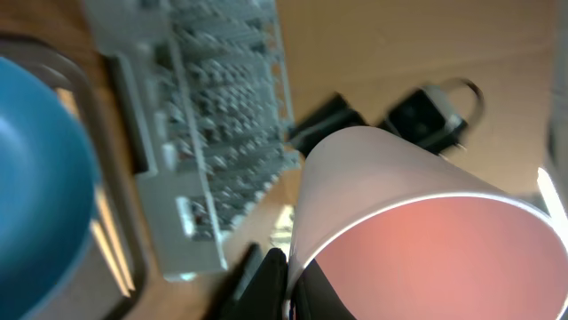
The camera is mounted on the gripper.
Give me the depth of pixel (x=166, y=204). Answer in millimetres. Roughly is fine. 373 mm.
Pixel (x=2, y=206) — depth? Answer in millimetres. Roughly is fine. 233 mm.
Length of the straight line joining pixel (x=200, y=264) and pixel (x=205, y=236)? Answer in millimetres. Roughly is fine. 43 mm.
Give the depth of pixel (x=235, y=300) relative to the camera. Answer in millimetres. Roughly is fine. 552 mm.
